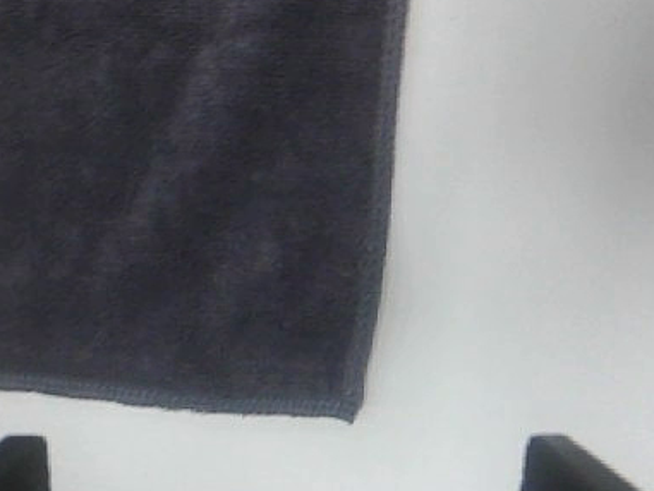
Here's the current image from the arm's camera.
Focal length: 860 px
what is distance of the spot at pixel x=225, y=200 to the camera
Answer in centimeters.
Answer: About 23.7 cm.
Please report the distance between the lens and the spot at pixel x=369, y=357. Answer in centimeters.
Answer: About 24.5 cm.
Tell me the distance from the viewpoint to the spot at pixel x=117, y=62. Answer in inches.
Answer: About 9.2 in.
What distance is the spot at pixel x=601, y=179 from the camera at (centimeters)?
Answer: About 23.4 cm.
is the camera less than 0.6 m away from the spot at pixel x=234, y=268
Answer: Yes.
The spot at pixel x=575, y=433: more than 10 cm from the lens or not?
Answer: Yes.
